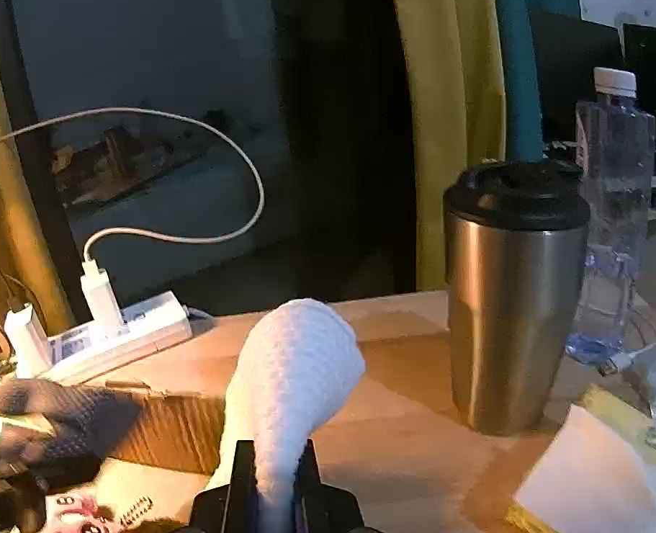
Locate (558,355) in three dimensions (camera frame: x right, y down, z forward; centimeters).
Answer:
(14.4, 4.9, 24.5)

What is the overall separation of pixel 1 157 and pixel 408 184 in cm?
74.3

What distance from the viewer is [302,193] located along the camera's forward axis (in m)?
0.85

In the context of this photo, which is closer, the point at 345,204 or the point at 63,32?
the point at 63,32

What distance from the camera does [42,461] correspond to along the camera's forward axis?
164 millimetres

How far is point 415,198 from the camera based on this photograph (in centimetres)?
92.8

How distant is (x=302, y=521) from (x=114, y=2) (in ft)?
2.69

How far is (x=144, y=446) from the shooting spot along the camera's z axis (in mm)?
266

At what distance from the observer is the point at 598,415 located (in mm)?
198

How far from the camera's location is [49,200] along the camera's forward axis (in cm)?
60.0

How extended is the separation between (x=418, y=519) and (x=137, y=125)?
699mm

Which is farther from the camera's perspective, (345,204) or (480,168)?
(345,204)

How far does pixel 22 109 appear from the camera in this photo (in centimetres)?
57.1

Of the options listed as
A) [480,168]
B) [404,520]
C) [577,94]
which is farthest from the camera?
[577,94]

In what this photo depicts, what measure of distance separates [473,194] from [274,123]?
630 mm

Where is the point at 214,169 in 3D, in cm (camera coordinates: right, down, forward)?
(-19.4, -17.5, 75.7)

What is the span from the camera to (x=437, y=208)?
825 mm
